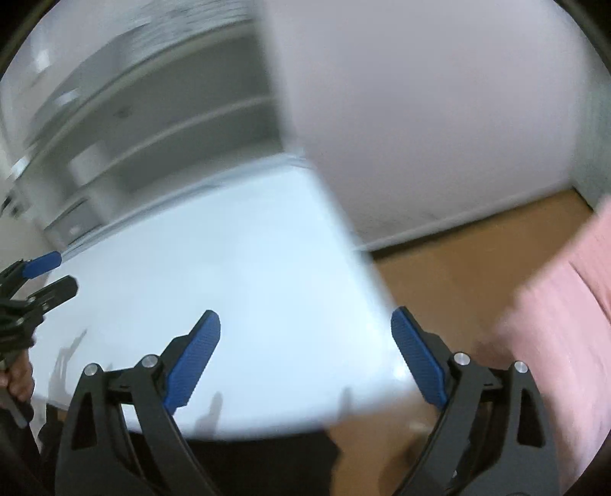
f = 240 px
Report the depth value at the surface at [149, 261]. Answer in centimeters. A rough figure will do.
29 cm
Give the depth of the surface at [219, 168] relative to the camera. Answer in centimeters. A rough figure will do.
46 cm
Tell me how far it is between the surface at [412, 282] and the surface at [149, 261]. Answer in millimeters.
936 mm
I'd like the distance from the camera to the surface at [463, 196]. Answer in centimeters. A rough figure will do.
89 cm
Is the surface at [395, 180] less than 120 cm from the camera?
yes
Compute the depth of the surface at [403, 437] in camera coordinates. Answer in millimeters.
524 mm
